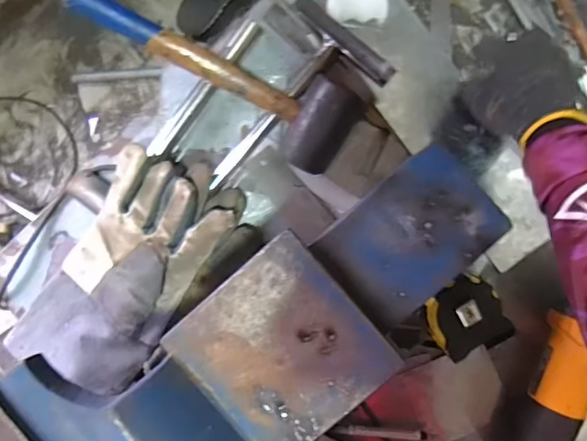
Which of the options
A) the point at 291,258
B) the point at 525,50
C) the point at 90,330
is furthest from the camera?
the point at 90,330

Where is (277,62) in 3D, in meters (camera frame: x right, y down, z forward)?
(-0.020, -0.188, 0.571)

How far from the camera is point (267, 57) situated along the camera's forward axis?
0.575 m

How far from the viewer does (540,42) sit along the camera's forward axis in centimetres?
46.7

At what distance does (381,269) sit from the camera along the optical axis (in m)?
0.405

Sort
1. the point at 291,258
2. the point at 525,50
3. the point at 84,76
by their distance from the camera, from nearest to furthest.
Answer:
the point at 291,258
the point at 525,50
the point at 84,76

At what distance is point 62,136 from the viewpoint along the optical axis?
113.1 centimetres

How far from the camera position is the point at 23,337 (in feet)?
1.896

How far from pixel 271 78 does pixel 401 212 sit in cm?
26.0

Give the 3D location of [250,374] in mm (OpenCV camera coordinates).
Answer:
(-37, 133, 392)

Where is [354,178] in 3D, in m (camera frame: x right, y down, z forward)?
(0.073, -0.050, 0.568)

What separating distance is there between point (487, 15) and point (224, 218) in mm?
864

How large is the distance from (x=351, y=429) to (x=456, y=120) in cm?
39.1

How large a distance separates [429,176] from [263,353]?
0.206 m

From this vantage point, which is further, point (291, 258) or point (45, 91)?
point (45, 91)

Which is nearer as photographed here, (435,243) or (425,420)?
(435,243)

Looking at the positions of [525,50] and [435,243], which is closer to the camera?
[435,243]

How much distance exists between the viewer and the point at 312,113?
501 millimetres

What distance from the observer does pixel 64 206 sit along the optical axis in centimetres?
58.4

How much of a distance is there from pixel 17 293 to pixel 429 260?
0.521m

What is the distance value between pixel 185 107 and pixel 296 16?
169 mm

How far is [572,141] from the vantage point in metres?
0.382

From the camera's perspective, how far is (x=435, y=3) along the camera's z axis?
1.059 meters
